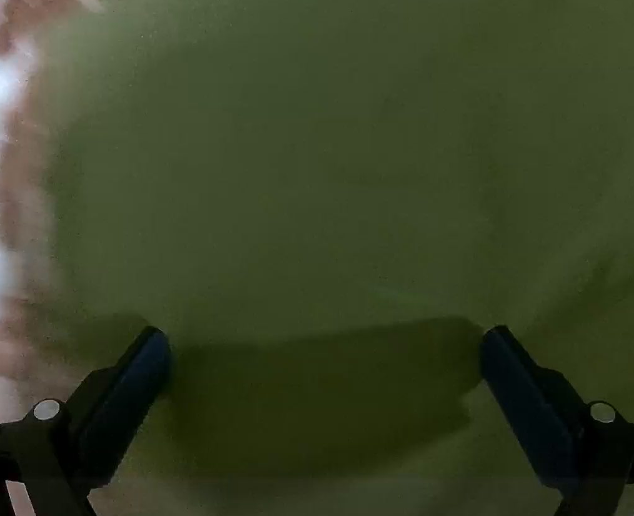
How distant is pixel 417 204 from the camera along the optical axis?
0.127 metres

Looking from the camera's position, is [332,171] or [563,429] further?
[332,171]

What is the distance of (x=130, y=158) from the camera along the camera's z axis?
6.00 inches

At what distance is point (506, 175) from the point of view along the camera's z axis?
12.3 cm

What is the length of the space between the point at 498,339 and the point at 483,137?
73 mm

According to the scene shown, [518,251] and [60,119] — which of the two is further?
[60,119]

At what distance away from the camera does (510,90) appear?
0.127m

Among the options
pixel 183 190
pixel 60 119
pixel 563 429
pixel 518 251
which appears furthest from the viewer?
pixel 60 119

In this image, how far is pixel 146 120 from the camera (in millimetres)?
154

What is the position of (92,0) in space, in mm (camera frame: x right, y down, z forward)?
(-175, -191, 205)

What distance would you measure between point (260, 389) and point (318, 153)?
86 millimetres

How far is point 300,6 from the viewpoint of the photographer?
0.490 feet

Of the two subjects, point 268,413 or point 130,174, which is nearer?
point 268,413

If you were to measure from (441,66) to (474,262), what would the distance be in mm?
78

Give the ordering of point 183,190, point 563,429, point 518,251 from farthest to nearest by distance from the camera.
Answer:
1. point 183,190
2. point 518,251
3. point 563,429

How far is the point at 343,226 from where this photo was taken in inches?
5.11

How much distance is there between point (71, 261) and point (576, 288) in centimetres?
20.9

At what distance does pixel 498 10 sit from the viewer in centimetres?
13.2

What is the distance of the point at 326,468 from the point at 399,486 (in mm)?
26

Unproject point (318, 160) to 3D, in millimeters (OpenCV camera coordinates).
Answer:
(1, -35, 134)

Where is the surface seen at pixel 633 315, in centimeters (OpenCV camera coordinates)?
(11.8, 2.5, 10.5)

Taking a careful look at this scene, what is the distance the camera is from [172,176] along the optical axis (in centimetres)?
14.6
